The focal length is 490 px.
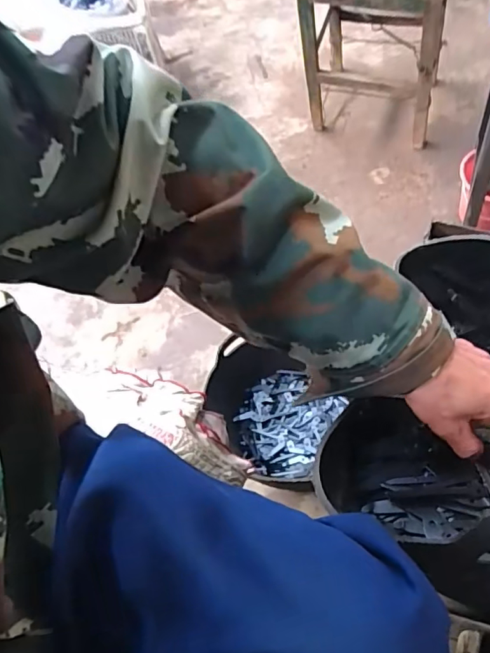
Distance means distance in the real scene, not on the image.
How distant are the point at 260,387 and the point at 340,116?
1.15 metres

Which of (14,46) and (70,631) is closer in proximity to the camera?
(14,46)

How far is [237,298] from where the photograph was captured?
1.195 feet

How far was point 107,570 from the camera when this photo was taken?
285 mm

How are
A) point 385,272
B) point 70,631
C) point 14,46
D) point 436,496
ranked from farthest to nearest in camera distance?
point 436,496
point 385,272
point 70,631
point 14,46

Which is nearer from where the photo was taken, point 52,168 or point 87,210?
point 52,168

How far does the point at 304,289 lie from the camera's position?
34.1 cm

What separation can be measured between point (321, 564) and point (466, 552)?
14.1 cm

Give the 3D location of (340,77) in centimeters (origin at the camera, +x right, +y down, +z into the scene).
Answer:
(36.4, -79.5, 187.1)

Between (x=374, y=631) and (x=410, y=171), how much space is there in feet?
6.23

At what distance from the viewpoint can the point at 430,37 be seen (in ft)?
5.17

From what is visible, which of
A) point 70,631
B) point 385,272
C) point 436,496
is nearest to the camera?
point 70,631

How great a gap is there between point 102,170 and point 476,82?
2.17 metres

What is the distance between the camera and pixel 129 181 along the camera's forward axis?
0.976 feet

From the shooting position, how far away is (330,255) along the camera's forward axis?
0.33 meters

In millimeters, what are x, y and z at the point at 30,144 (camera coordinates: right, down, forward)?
(-84, -69, 257)

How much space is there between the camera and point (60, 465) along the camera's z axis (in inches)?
13.00

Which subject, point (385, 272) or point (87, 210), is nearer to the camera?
point (87, 210)

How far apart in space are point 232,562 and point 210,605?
25mm

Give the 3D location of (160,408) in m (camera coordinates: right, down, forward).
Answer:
(-0.085, 0.101, 0.560)

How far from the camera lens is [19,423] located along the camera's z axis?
337 mm

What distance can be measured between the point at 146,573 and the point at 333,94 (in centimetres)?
191.4

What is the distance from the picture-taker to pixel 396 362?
0.34 meters
